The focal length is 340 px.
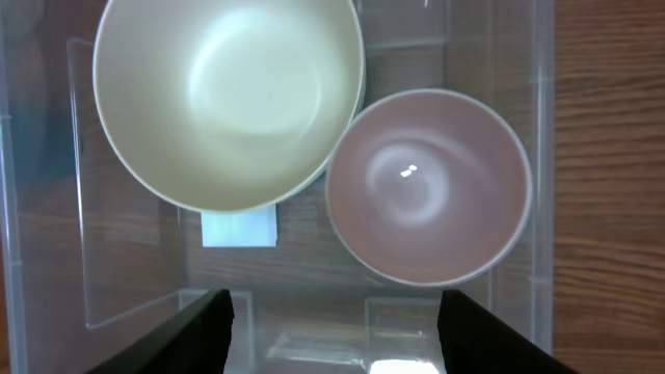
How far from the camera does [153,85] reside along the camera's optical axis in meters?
0.237

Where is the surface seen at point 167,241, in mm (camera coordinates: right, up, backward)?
(-153, -53, -318)

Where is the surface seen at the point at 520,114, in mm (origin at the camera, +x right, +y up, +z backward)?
(145, 54, -255)

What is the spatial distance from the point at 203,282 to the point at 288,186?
168 millimetres

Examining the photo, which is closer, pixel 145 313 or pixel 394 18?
pixel 394 18

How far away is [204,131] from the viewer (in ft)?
0.843

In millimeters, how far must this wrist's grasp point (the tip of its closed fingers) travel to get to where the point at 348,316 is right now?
207

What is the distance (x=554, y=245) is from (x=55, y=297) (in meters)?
0.470

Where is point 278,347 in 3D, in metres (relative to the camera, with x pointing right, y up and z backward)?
(-0.045, -0.145, -0.301)

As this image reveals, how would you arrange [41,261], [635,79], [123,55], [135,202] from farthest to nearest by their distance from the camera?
[41,261]
[135,202]
[635,79]
[123,55]

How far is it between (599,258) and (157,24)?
1.181 feet

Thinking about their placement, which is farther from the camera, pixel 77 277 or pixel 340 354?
pixel 77 277

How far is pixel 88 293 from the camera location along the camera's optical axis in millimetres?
337

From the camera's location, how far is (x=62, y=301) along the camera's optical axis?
0.344 meters

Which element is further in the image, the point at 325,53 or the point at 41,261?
the point at 41,261

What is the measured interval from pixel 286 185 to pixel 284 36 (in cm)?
11.0

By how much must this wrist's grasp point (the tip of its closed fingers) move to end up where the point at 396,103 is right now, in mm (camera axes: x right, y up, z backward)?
(30, 71, -53)

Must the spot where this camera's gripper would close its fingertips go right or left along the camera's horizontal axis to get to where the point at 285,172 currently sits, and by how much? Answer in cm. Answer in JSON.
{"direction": "left", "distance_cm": 3.0}

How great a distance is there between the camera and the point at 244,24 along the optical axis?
242mm

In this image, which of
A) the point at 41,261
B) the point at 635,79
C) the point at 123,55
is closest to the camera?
the point at 123,55

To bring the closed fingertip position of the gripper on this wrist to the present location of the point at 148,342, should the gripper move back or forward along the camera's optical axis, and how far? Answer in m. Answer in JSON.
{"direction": "back", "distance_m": 0.030}

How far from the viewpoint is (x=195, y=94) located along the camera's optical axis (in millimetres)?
258

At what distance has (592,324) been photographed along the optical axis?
0.253 metres

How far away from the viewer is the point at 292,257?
0.292 metres

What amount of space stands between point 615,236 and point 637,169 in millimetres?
51

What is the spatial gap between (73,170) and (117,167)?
0.052 m

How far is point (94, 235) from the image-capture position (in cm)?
33.3
